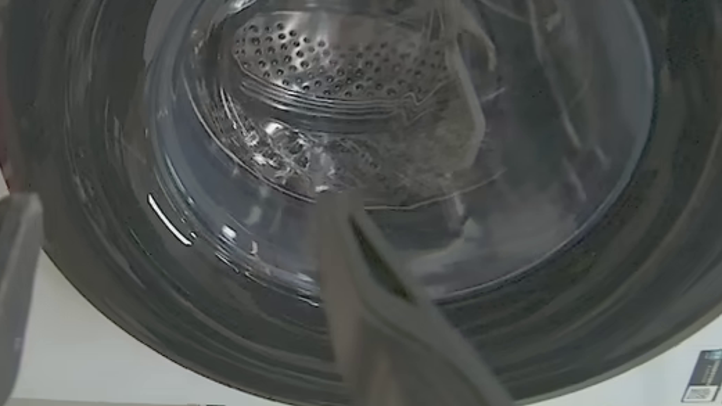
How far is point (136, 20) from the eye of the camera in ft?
1.244

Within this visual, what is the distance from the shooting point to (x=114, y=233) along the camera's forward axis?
46.7 cm

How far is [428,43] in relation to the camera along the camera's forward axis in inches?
17.50

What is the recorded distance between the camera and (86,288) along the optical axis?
1.608ft

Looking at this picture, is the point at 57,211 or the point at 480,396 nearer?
the point at 480,396

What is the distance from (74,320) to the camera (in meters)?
0.574

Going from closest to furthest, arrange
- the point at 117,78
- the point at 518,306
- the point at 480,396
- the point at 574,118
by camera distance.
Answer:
the point at 480,396, the point at 117,78, the point at 574,118, the point at 518,306

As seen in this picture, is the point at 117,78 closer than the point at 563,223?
Yes

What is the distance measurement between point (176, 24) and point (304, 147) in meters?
0.143

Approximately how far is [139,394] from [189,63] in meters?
0.356

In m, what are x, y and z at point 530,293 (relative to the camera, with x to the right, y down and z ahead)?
(0.112, 0.060, 0.521)

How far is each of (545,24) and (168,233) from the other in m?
0.283

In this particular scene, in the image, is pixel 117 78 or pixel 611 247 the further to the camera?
pixel 611 247

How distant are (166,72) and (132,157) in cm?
6.6

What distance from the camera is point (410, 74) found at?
0.461m

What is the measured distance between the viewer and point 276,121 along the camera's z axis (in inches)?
19.01

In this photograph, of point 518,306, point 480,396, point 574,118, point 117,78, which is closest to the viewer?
point 480,396

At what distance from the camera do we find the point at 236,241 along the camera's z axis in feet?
1.681

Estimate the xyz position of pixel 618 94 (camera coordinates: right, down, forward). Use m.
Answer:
(0.145, -0.064, 0.431)

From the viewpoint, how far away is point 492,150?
19.31 inches

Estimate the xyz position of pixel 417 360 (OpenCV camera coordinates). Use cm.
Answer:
(0.6, 1.8, 8.3)

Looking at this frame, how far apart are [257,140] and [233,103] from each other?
0.037 meters

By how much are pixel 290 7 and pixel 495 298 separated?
0.256 meters
